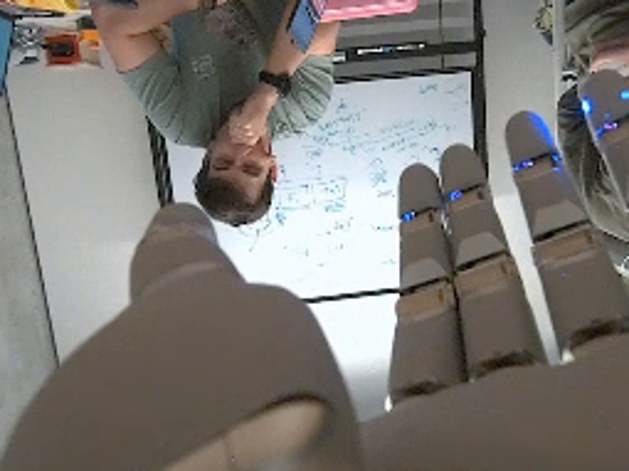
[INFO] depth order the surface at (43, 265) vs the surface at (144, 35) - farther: The surface at (43, 265)
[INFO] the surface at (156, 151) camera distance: 2.13 m
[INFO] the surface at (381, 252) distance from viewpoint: 2.24 m
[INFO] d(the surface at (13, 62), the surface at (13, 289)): 0.82 m
